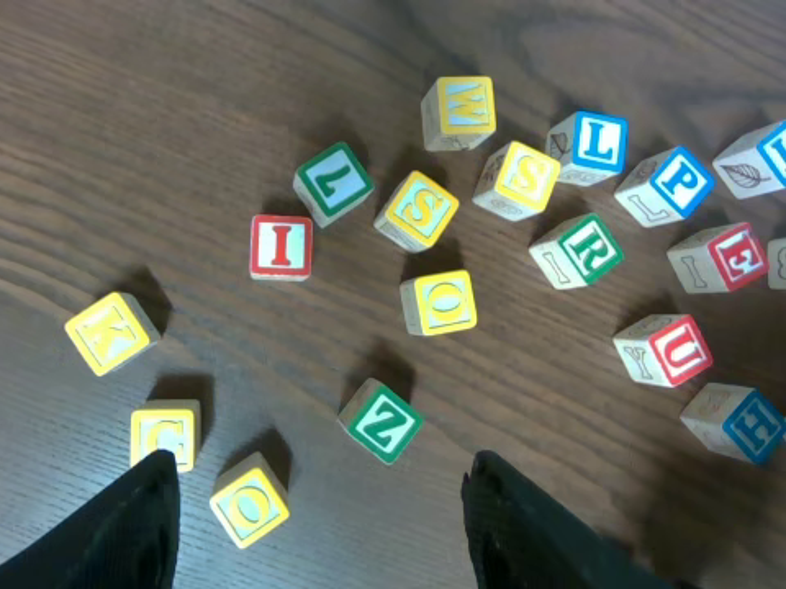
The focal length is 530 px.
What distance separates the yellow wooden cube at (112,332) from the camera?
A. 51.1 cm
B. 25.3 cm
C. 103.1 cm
B

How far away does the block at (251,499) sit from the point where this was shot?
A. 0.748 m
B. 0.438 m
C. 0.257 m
C

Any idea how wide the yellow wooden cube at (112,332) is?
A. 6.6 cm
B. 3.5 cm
B

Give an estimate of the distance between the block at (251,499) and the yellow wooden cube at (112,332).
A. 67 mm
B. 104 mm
B

